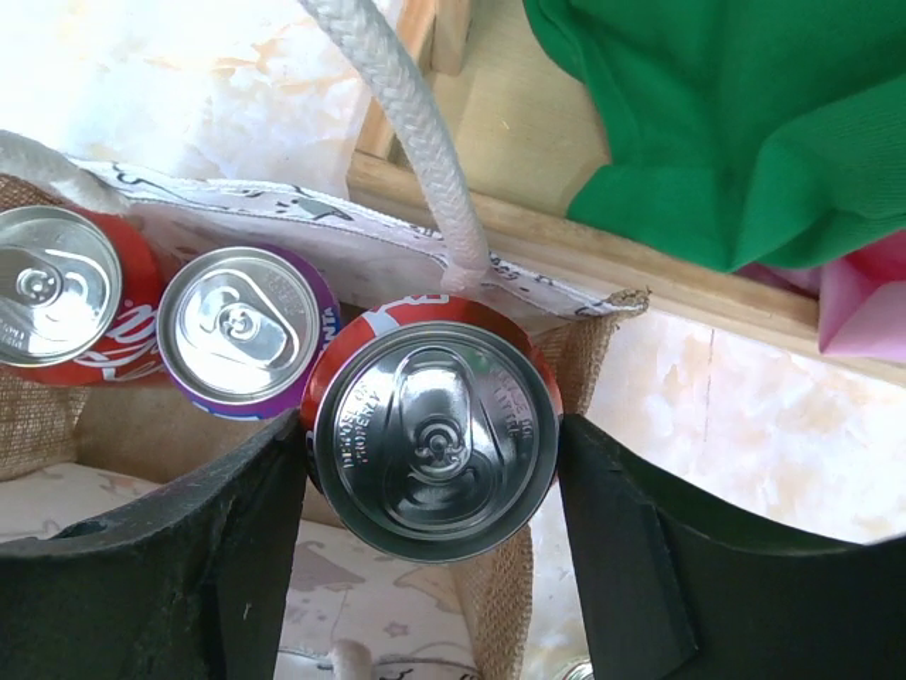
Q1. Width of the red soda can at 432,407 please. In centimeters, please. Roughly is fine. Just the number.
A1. 6

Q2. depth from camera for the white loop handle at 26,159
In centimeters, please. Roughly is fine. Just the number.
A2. 13

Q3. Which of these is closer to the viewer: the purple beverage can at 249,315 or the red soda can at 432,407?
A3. red soda can

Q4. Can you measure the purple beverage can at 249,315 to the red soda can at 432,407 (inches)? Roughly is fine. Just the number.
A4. 4

